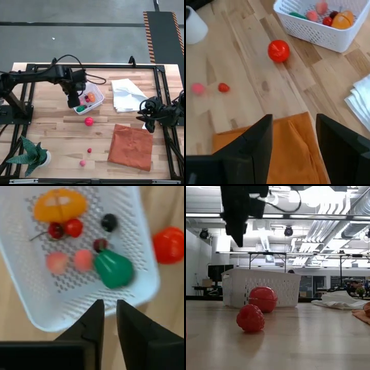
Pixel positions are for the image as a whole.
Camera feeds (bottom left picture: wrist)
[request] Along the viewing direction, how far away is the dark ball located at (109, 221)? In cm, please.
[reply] about 23.1 cm
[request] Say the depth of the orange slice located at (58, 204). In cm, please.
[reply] about 21.2 cm
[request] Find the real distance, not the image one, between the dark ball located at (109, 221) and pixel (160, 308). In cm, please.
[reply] about 16.7 cm
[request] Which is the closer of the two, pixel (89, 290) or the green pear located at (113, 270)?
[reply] the green pear located at (113, 270)
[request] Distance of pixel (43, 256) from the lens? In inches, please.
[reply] about 9.8 in
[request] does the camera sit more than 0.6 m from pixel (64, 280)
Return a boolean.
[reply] false
